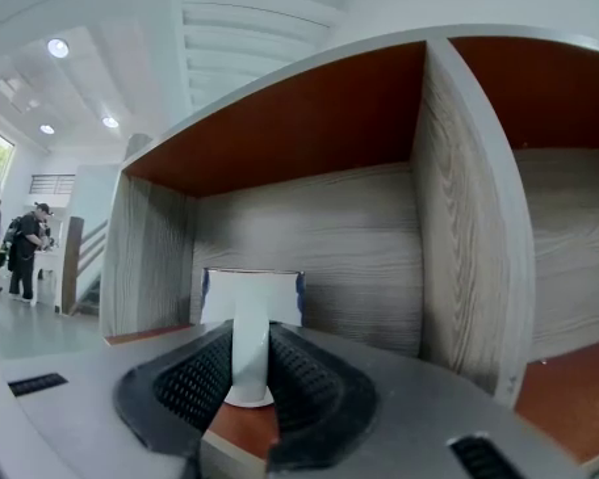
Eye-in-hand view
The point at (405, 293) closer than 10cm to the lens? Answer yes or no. no
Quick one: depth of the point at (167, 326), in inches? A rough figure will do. About 9in from the camera.
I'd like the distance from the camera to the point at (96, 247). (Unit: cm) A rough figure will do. Roughly 198cm from the viewpoint.
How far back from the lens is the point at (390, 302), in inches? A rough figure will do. I'd estimate 7in.
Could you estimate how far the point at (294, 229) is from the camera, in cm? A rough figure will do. The depth is 23cm.
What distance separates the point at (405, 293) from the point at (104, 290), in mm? Best guess: 316mm.
